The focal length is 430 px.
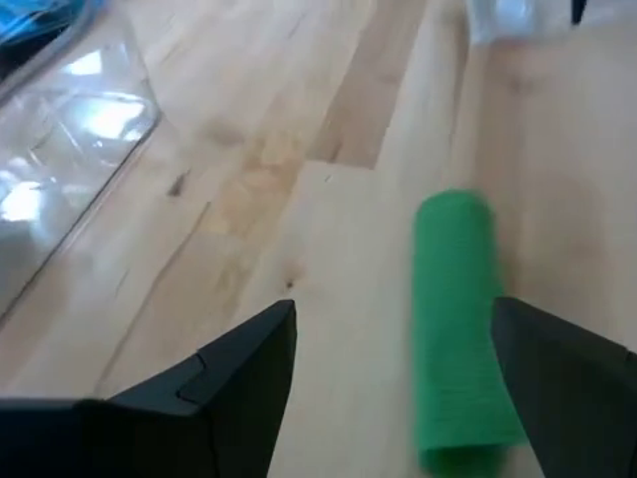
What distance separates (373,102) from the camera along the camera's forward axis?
310 millimetres

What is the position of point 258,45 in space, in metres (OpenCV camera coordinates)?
(-0.051, -0.165, 0.372)

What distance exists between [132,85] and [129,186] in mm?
96

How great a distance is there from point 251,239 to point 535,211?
0.162m

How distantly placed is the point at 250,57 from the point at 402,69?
0.417ft

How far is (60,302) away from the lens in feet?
0.769

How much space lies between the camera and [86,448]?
0.122ft

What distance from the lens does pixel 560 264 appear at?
0.215 metres

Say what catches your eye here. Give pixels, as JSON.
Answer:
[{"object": "clear plastic container", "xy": [43, 146]}]

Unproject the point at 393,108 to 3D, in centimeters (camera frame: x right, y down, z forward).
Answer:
(5.4, -9.3, 30.5)

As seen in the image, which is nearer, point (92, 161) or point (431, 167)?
point (431, 167)

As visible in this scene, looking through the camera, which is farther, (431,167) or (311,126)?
(311,126)

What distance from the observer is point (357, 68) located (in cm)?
33.8

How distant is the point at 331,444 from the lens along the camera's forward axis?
0.581 ft

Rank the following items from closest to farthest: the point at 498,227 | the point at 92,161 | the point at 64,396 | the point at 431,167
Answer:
the point at 64,396
the point at 498,227
the point at 431,167
the point at 92,161

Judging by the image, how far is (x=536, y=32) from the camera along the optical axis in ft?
1.139

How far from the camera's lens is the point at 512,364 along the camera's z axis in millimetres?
90

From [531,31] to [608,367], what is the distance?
36.8 centimetres
